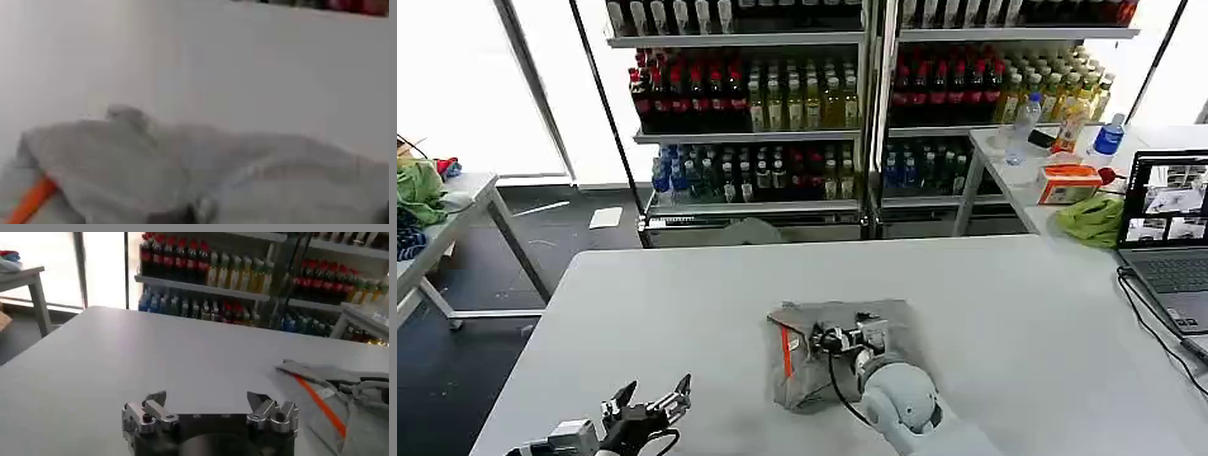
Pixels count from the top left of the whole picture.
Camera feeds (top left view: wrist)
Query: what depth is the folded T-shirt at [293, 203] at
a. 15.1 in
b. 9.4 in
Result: b
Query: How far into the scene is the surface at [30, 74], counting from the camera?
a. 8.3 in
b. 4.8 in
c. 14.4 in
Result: c
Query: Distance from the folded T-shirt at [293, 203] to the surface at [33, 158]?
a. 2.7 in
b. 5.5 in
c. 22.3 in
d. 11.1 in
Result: b
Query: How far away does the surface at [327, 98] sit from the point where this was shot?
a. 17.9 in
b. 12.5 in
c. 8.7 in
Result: b
